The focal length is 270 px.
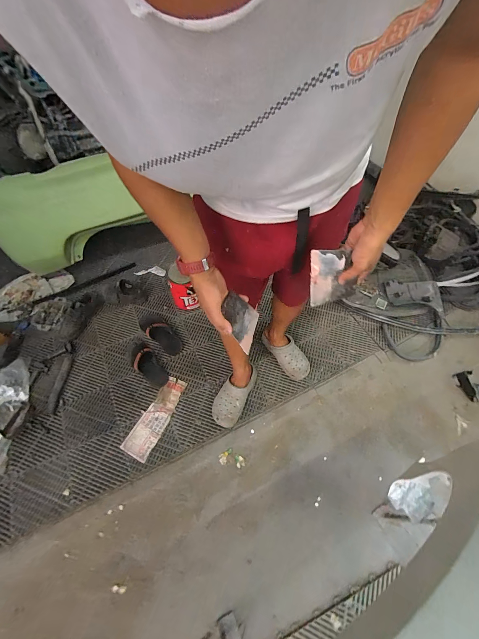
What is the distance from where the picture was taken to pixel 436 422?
1.099m

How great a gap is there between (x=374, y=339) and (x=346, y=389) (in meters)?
0.302

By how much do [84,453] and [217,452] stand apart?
1.648 ft

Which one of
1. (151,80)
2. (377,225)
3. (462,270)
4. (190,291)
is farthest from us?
(462,270)

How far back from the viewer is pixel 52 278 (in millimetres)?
1494

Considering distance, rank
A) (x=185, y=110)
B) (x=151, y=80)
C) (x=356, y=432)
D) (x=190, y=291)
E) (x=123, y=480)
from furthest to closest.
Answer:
(x=190, y=291) → (x=356, y=432) → (x=123, y=480) → (x=185, y=110) → (x=151, y=80)

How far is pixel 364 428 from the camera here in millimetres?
1099

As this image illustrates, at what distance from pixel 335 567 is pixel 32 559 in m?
0.965

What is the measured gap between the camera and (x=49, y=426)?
3.459 ft

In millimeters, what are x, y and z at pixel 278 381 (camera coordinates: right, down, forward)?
(170, 271, 1173)

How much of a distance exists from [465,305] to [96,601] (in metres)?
1.941

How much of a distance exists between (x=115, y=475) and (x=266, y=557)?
580 mm

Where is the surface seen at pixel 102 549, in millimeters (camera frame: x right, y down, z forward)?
(-446, 749, 870)

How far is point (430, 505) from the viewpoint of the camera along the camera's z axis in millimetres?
762

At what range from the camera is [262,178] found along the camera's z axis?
362 mm

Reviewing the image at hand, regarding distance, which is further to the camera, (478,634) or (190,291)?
(190,291)

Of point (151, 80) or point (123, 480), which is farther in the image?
point (123, 480)

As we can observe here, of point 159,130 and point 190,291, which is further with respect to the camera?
point 190,291

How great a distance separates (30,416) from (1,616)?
22.80 inches

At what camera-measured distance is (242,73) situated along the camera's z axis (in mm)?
214

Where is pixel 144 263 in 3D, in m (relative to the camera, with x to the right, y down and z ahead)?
(-0.558, -0.330, 1.564)

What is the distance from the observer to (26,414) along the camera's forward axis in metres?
1.083

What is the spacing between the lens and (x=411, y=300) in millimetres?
1333
